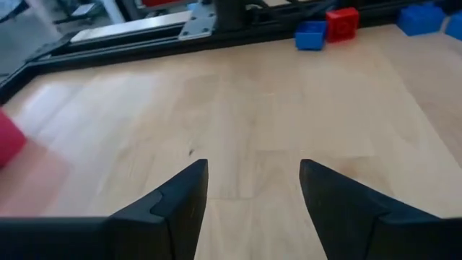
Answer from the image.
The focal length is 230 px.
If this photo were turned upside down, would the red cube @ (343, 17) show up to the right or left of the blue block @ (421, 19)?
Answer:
right
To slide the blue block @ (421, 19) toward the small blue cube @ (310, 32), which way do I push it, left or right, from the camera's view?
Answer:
left
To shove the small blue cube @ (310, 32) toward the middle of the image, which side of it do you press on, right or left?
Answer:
right
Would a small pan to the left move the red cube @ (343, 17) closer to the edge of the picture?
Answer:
yes
